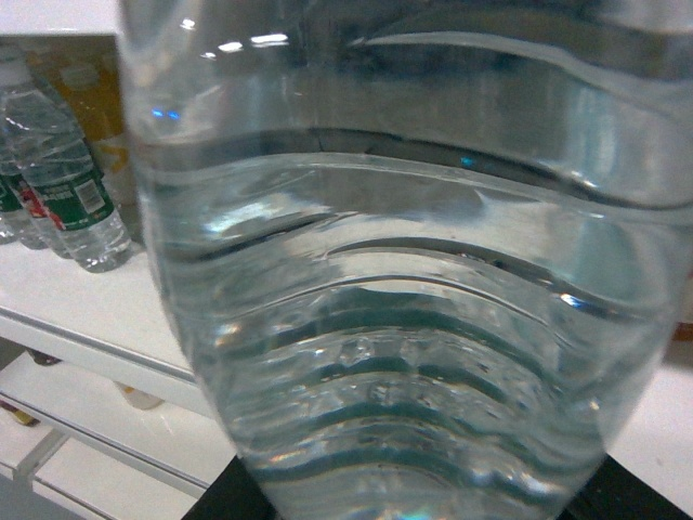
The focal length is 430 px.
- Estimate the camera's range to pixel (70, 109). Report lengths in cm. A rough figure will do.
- Close to 41 cm.
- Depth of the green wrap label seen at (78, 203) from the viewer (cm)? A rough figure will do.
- The green wrap label seen at (78, 203) sits about 43 cm away.
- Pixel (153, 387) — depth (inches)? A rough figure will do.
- It's about 15 in away.
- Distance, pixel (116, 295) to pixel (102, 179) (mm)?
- 125 mm
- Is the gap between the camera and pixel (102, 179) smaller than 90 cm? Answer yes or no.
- yes
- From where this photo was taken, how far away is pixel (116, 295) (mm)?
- Somewhere near 453 mm.
